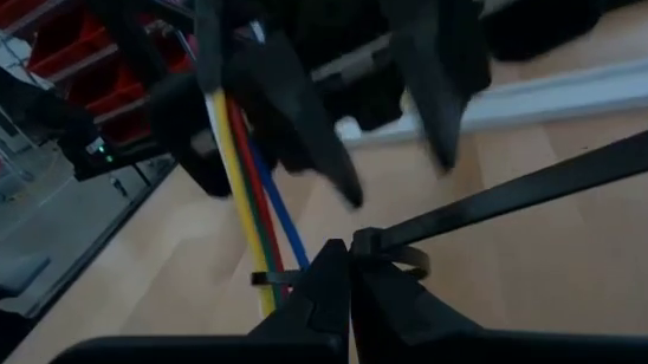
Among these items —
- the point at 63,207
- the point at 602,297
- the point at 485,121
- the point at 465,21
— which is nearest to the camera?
the point at 465,21

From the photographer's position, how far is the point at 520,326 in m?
0.171

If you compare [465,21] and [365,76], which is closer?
[465,21]

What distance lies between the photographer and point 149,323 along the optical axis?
0.902 ft

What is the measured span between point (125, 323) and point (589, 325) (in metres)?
0.296

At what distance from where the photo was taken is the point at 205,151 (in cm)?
18.4

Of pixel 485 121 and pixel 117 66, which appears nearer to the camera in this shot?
pixel 485 121

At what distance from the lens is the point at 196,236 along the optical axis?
1.139ft

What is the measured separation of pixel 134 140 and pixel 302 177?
0.422 meters

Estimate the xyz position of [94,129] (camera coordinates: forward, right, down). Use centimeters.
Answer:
(65.6, -40.4, -9.2)

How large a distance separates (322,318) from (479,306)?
14.9 centimetres

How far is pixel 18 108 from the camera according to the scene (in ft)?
1.842

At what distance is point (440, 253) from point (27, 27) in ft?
8.279

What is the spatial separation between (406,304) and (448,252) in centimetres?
16.3

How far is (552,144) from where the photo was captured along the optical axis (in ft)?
0.847

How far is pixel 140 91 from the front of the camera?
2.048 meters

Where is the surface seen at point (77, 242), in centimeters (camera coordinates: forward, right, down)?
(225.0, -150.6, 37.2)

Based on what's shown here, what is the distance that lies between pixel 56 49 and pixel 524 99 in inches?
96.56

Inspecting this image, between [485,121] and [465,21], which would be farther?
[485,121]

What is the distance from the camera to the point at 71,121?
618 mm

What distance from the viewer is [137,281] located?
326 mm

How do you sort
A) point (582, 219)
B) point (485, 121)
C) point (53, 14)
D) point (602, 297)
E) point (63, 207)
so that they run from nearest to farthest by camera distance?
point (602, 297) → point (582, 219) → point (485, 121) → point (53, 14) → point (63, 207)

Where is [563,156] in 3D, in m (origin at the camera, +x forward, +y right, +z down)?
(0.244, 0.147, -0.015)
